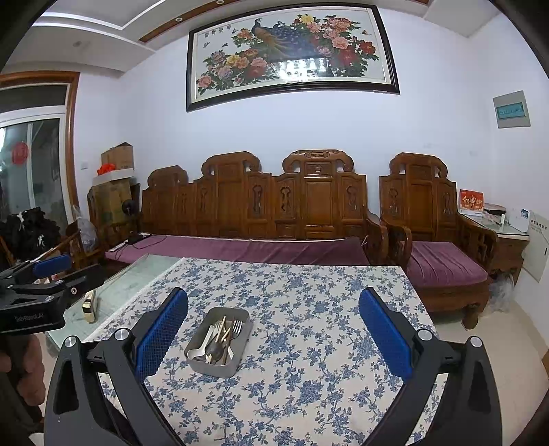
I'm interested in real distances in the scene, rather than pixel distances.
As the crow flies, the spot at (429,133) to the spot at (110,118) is 3.46m.
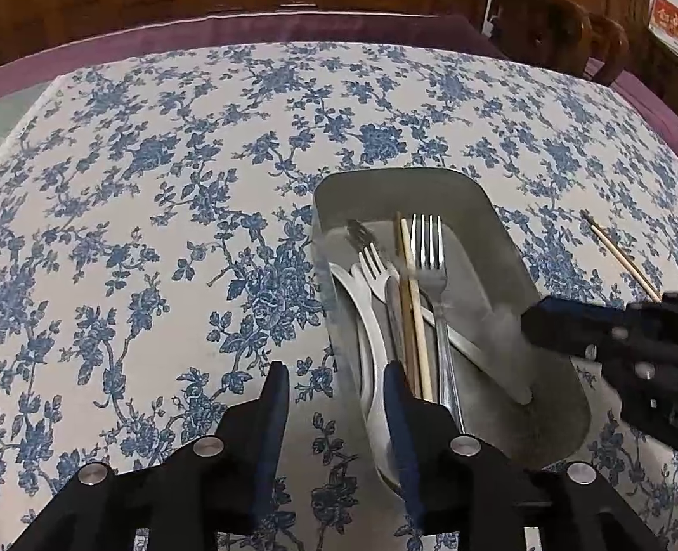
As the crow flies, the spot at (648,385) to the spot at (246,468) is 0.11m.
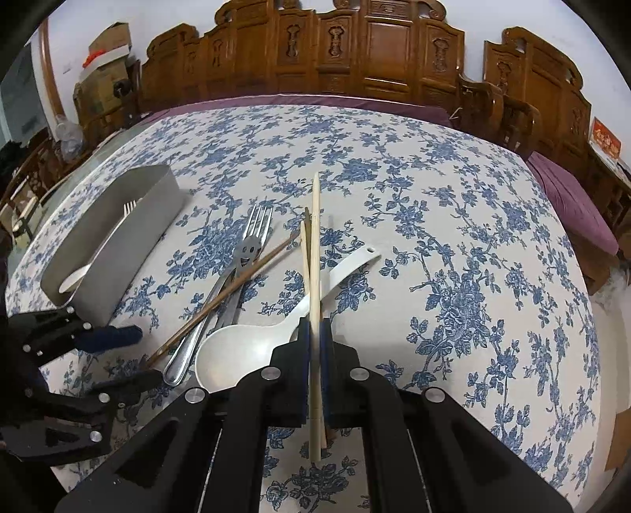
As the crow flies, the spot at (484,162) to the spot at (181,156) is 0.55m.
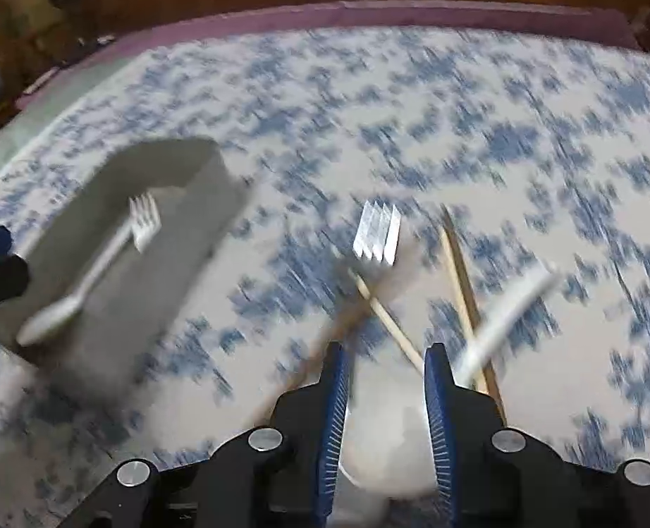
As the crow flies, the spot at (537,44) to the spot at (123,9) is 1.78m.
